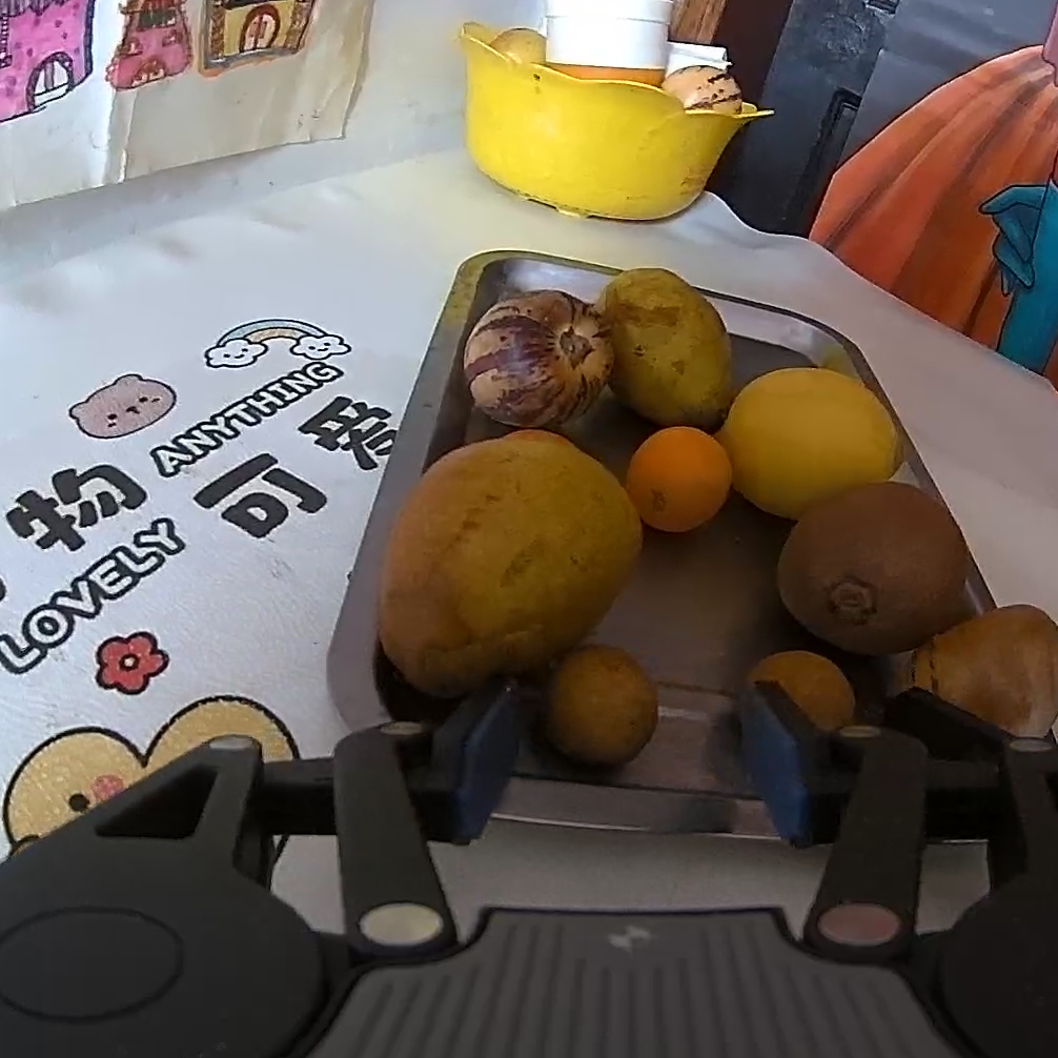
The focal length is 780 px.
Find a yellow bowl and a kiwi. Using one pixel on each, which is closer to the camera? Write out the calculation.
Yellow bowl: pixel (590, 147), depth ~ 42.4 cm
Kiwi: pixel (876, 566), depth ~ 20.4 cm
Depths: 20.4 < 42.4
Answer: kiwi
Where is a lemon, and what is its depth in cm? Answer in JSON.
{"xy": [800, 438], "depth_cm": 24.7}
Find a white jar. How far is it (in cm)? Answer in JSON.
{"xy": [608, 24], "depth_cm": 40.9}
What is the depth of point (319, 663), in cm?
17.4
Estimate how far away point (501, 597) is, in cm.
15.6
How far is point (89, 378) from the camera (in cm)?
22.6
